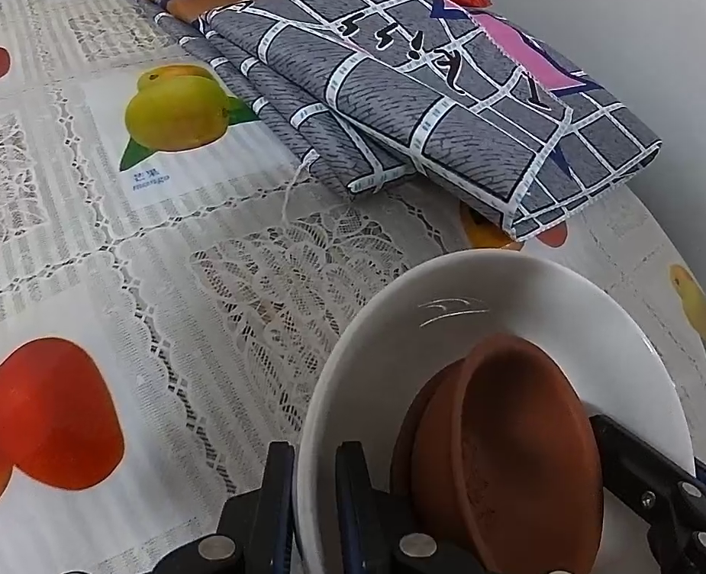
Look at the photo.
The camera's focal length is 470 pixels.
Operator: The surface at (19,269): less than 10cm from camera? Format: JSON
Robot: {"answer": false}
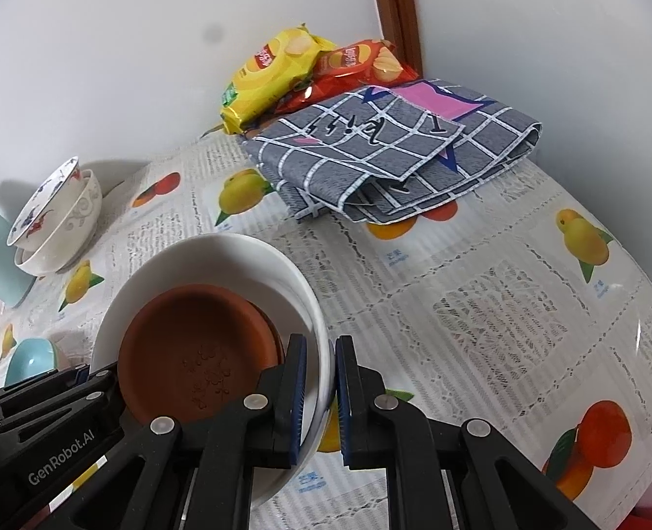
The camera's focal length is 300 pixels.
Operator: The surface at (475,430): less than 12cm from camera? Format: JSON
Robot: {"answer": true}
